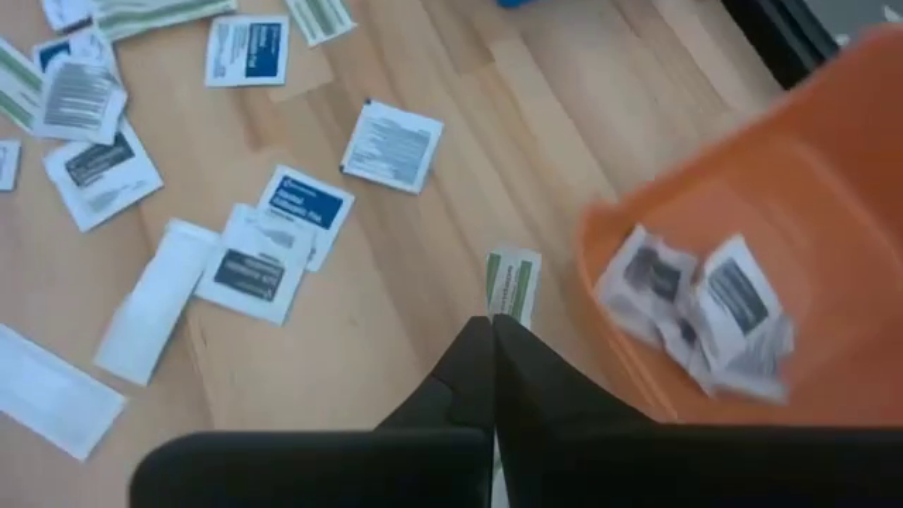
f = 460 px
So to get the green-striped strip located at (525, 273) to the white printed packet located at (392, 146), are we moving it closer to the camera or farther from the camera?
Farther.
Answer up or down. In the frame, which way is the white printed packet from the green-striped strip?
Up.
Is the white printed packet less than 0.02 meters wide from edge to edge? Reply YES or NO.
NO.
